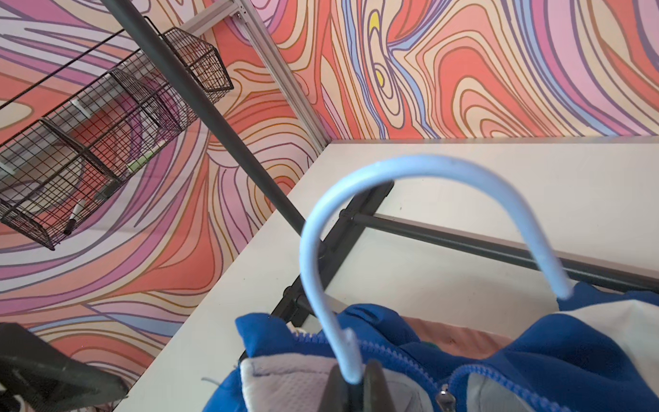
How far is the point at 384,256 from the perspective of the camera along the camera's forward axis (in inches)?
19.94

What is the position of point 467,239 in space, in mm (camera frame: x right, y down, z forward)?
(183, 41, 410)

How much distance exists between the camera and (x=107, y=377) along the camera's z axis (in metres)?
0.24

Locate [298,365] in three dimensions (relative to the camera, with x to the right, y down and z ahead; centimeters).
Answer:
(-1.1, 5.7, 12.7)

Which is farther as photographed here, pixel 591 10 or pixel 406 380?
pixel 591 10

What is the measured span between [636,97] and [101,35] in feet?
2.79

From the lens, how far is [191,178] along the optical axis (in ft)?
2.37

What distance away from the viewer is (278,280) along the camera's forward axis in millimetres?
608

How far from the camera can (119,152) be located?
24.08 inches

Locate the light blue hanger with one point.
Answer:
(346, 186)

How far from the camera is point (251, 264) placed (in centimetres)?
68.6

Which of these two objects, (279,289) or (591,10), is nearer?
(591,10)

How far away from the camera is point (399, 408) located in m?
0.08

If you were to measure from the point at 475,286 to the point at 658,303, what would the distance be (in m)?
0.18

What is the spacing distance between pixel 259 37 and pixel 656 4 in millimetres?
708

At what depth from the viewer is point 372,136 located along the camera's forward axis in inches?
31.44

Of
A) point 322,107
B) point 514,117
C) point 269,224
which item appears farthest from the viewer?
point 322,107

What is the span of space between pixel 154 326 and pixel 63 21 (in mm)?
537
